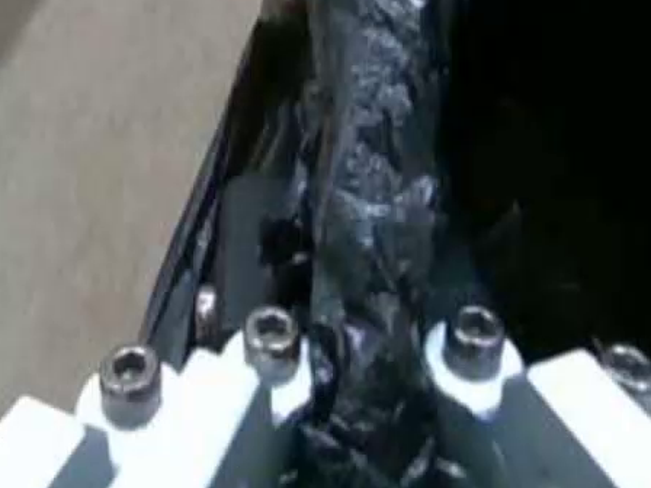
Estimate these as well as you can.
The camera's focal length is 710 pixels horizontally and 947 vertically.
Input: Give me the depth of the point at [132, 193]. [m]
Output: 0.563 m
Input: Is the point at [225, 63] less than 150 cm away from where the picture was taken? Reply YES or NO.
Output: YES
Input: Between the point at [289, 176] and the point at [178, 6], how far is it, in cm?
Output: 57.3 cm
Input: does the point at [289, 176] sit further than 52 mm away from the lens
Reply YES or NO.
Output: YES
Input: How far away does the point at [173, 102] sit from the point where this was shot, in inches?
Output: 23.9 in
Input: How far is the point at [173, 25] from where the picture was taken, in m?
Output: 0.644 m
